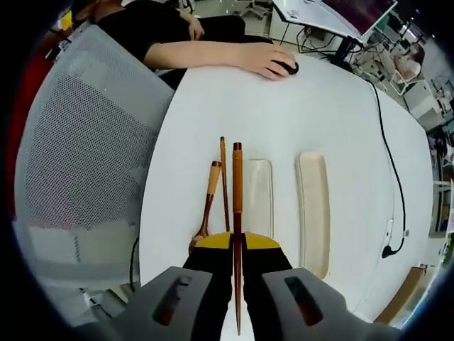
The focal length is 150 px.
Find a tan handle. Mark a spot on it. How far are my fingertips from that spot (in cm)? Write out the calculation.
Where the fingertips would meet: at (247, 227), depth ≈ 12.8 cm
Tan handle: at (215, 170), depth ≈ 24.5 cm
Forward = object depth − fingertip depth = 24.5 − 12.8 = 11.7 cm
Right of the fingertips ≈ -4.3 cm
Down from the fingertips ≈ -4.7 cm
Distance = √(forward² + right² + down²) = √(11.7² + (-4.3)² + (-4.7)²) = 13.3 cm
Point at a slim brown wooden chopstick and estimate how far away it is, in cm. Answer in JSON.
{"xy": [237, 155], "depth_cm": 13.2}
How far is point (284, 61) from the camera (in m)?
0.253
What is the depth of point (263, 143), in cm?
25.9
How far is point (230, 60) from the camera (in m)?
0.285
